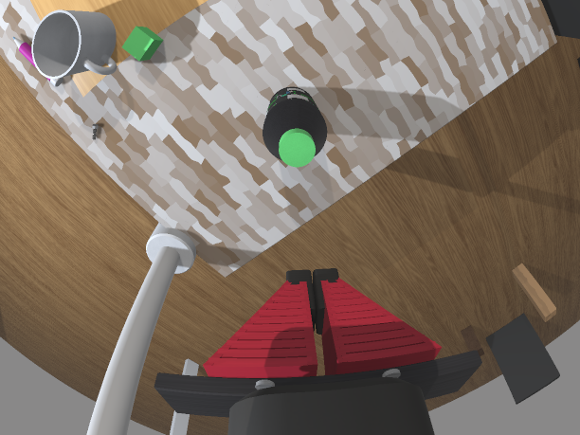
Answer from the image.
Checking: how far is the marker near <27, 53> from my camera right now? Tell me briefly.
Looks like 28.3 cm.
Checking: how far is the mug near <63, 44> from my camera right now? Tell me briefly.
Looks like 28.8 cm.
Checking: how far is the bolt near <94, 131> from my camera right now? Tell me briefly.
Looks like 37.4 cm.
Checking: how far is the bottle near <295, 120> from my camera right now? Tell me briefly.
Looks like 25.2 cm.
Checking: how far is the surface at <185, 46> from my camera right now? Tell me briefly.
Looks like 32.9 cm.
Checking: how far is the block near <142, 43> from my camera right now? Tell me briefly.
Looks like 29.3 cm.
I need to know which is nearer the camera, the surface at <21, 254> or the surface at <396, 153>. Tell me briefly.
The surface at <396, 153>, I think.
